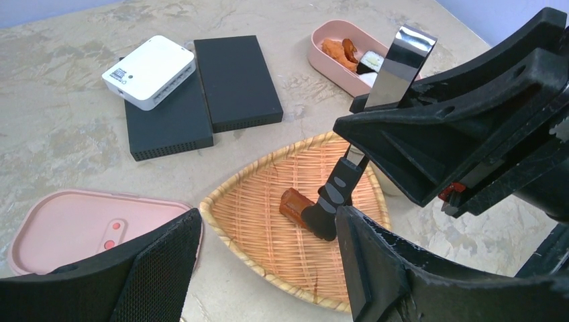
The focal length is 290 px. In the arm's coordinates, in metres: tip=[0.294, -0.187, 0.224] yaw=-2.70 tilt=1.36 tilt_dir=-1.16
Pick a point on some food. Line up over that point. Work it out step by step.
Food: pixel (295, 201)
Spot straight below the gripper: (258, 268)
Error right in the picture ≈ 0.041 m
Error up in the picture ≈ 0.082 m
Picture right, in the arm's axes = (cos(yaw), sin(yaw)) = (cos(-2.70), sin(-2.70)) = (-0.904, -0.427)
Picture up, in the arm's axes = (-sin(yaw), cos(yaw)) = (0.427, -0.904)
Move = error right × picture right + error up × picture up = 0.041 × (-0.904, -0.427) + 0.082 × (0.427, -0.904) = (-0.002, -0.092) m
Target = tip + move = (0.294, -0.187) + (-0.002, -0.092) = (0.292, -0.279) m
Length of the move = √((-0.002)² + (-0.092)²) = 0.092 m
Already lined up (within 0.02 m)? 0.092 ≥ 0.02, so no
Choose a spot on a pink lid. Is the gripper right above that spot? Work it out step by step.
Pink lid: pixel (80, 221)
Spot straight below the gripper: (258, 268)
Error right in the picture ≈ -0.201 m
Error up in the picture ≈ 0.051 m
Picture right, in the arm's axes = (cos(yaw), sin(yaw)) = (cos(-2.70), sin(-2.70)) = (-0.904, -0.427)
Picture up, in the arm's axes = (-sin(yaw), cos(yaw)) = (0.427, -0.904)
Move = error right × picture right + error up × picture up = -0.201 × (-0.904, -0.427) + 0.051 × (0.427, -0.904) = (0.203, 0.040) m
Target = tip + move = (0.294, -0.187) + (0.203, 0.040) = (0.497, -0.147) m
Length of the move = √(0.203² + 0.040²) = 0.207 m
Lined up (within 0.02 m)? 0.207 ≥ 0.02, so no
